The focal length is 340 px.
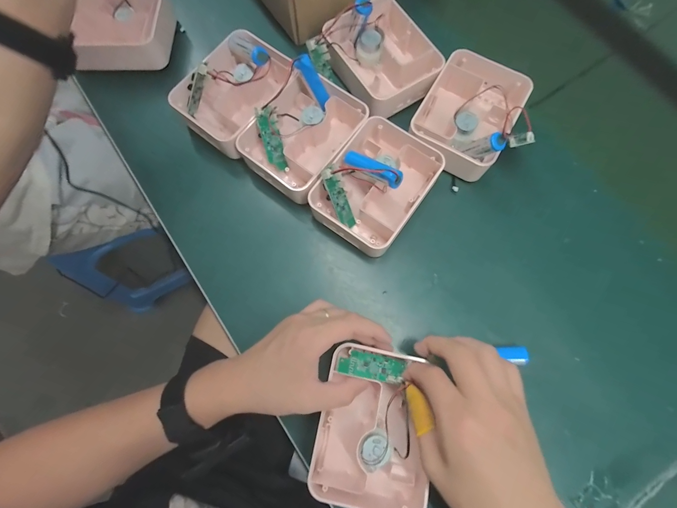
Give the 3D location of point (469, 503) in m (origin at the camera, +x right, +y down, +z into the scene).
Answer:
(0.087, 0.165, 0.225)

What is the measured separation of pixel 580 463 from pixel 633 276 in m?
0.20

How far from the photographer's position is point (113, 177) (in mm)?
565

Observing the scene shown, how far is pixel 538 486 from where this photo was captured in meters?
0.22

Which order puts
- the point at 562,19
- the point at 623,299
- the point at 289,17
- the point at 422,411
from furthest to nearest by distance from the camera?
the point at 562,19 > the point at 289,17 > the point at 623,299 > the point at 422,411

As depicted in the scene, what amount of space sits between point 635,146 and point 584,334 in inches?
9.44

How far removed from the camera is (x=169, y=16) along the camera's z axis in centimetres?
43.1

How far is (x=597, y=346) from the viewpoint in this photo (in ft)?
1.15

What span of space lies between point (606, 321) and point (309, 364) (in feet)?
1.02

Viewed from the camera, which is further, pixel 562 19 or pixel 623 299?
pixel 562 19

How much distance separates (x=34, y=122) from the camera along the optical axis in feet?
0.96

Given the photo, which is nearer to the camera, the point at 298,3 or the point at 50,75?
the point at 50,75

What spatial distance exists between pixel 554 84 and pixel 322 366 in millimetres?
461

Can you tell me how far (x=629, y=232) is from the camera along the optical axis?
1.236ft

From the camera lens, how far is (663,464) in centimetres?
31.8

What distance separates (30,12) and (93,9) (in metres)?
0.22

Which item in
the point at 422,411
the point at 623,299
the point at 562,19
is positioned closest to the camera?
the point at 422,411

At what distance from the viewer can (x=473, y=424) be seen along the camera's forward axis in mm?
227

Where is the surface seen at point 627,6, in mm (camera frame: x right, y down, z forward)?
(416, -356, 488)

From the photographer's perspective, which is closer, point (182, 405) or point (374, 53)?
point (182, 405)

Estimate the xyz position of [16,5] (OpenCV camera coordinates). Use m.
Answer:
(-0.232, -0.179, 0.245)

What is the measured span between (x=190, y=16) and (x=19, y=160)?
1.237 ft

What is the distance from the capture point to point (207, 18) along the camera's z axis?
0.55 m
